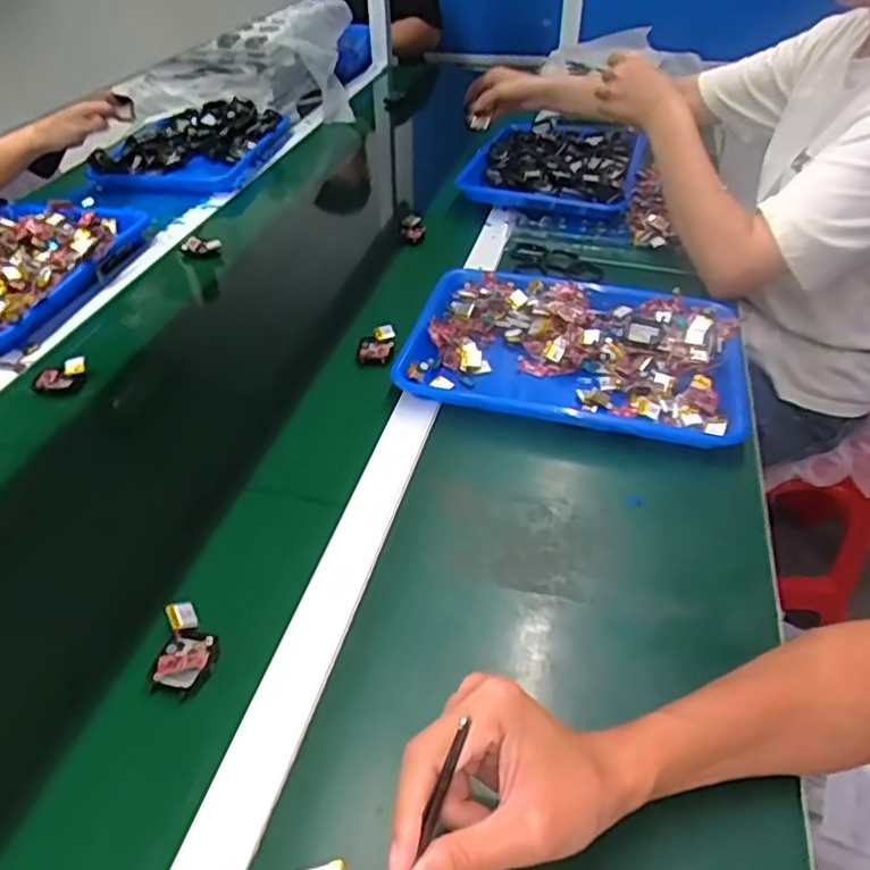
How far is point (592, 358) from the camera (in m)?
0.72
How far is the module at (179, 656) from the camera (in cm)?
48.6
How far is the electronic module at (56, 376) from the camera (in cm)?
72.8
